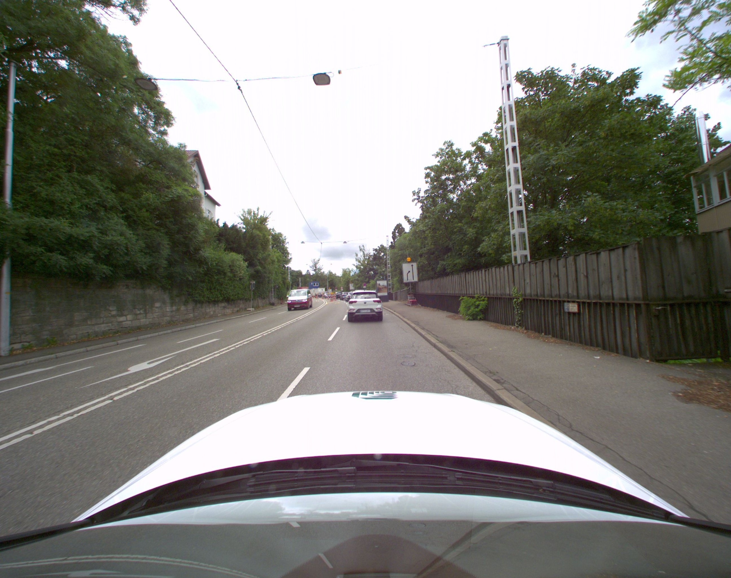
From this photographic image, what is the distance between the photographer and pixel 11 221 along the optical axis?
804 centimetres

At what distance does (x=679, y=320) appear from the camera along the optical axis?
14.7ft

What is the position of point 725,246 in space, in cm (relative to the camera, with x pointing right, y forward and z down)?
(565, 435, -63)

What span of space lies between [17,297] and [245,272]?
17.8 m

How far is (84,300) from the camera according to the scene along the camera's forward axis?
11.1m

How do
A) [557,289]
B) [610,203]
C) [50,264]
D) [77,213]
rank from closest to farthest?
1. [557,289]
2. [610,203]
3. [50,264]
4. [77,213]

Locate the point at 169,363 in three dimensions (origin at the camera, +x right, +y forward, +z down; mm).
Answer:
(-4608, 6256, 1706)

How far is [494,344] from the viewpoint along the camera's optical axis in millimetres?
6200

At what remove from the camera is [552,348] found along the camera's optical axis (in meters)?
5.50

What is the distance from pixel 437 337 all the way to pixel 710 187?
34.8ft

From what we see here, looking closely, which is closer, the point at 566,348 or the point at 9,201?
the point at 566,348

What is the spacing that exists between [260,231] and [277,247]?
1562 cm

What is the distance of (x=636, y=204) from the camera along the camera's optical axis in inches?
308

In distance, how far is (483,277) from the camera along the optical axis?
1058cm

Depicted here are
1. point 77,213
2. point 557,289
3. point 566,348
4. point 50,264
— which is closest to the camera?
point 566,348

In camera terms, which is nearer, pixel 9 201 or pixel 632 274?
pixel 632 274

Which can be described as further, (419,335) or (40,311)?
(40,311)

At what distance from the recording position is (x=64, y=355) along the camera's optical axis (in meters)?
8.54

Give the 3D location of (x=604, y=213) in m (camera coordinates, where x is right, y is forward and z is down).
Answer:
(6.98, 8.15, -2.16)

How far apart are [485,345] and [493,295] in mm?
4014

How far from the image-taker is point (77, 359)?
7.77m

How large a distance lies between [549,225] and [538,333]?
4.36 meters

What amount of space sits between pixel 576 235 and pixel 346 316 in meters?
11.5
